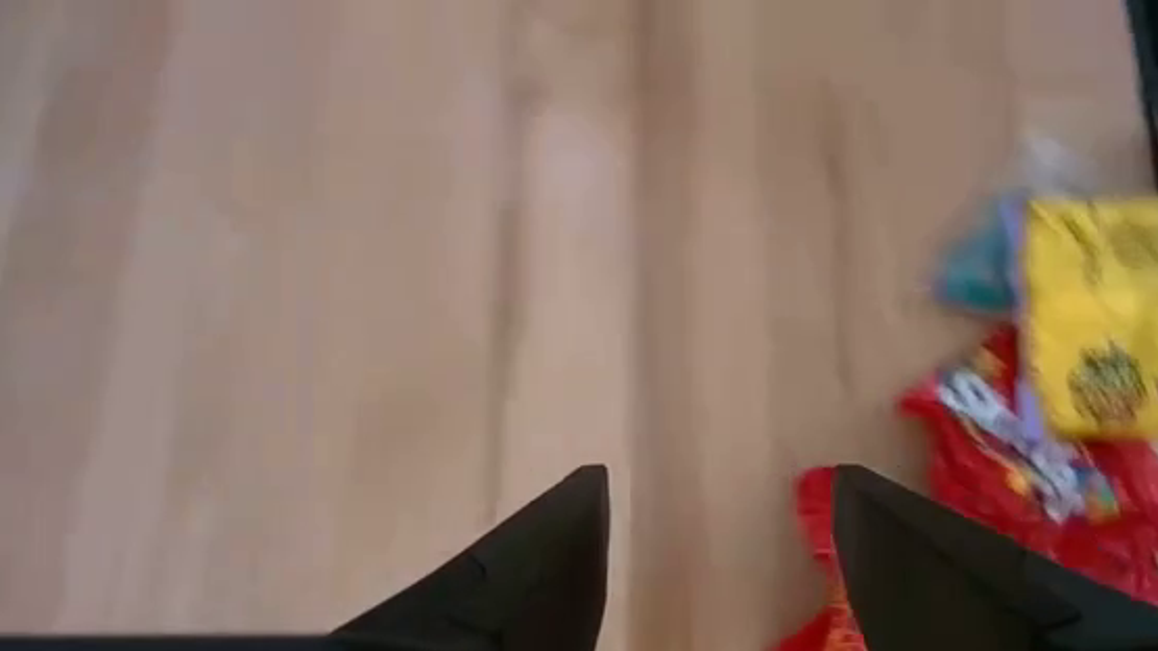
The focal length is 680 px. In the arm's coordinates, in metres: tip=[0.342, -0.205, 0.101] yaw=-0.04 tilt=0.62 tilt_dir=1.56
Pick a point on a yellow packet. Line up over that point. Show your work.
Yellow packet: at (1134, 261)
Where the gripper would land: (709, 535)
Error right in the picture ~ 0.128 m
Error up in the picture ~ 0.079 m
Picture right, in the arm's axes = (cos(yaw), sin(yaw)) = (cos(-0.04), sin(-0.04)) = (0.999, -0.040)
Picture up, in the arm's axes = (-sin(yaw), cos(yaw)) = (0.040, 0.999)
Move = error right * picture right + error up * picture up = 0.128 * (0.999, -0.040) + 0.079 * (0.040, 0.999) = (0.131, 0.074) m
Goal = tip + move = (0.342, -0.205) + (0.131, 0.074) = (0.473, -0.131) m
Distance to move = sqrt(0.131**2 + 0.074**2) = 0.150 m
Lined up before moving (within 0.02 m)? 0.150 >= 0.02, so no
